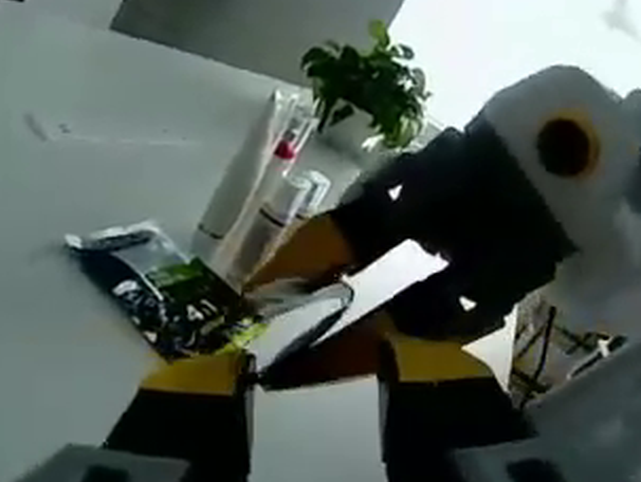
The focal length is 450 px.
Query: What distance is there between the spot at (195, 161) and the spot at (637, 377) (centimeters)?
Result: My estimate is 61.9 cm.
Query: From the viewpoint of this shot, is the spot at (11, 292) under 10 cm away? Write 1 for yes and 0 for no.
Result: 0
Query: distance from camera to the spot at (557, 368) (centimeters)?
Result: 206.4 cm from the camera.
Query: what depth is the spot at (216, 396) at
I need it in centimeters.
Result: 9.2 cm from the camera.
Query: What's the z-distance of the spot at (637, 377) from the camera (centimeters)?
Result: Roughly 35.0 cm from the viewpoint.
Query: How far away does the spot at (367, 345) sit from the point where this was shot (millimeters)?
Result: The camera is 143 mm from the spot at (367, 345).
